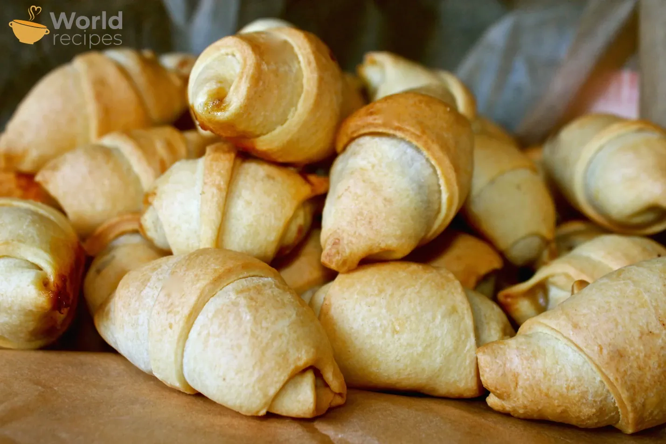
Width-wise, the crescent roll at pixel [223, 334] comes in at 47 millimeters.
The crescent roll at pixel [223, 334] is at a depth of 276 millimeters.
